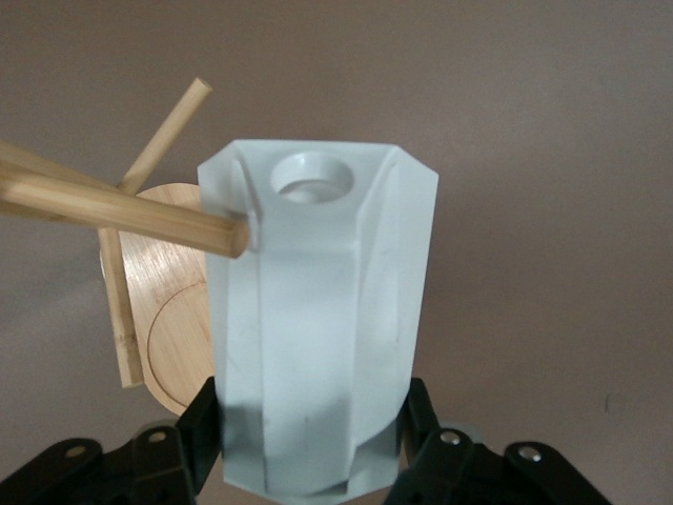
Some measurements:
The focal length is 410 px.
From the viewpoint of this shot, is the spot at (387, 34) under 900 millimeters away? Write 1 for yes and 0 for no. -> 1
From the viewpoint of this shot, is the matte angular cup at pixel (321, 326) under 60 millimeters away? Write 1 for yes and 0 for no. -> 0
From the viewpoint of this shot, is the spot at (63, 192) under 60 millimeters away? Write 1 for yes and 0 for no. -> 0
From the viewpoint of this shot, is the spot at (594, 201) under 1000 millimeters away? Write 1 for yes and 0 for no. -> 1
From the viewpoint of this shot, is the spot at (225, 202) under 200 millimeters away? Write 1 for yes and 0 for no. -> 1
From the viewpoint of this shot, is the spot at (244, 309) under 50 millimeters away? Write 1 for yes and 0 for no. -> 0
